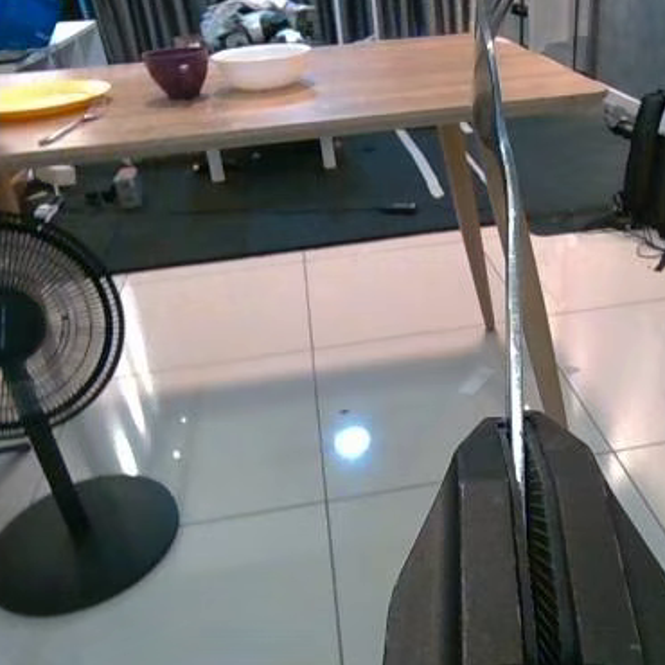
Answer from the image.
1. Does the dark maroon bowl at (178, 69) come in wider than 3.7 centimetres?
Yes.
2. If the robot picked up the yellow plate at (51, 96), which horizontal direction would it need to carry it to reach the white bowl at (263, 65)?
Right.
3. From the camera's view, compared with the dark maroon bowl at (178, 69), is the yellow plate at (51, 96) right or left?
Left.
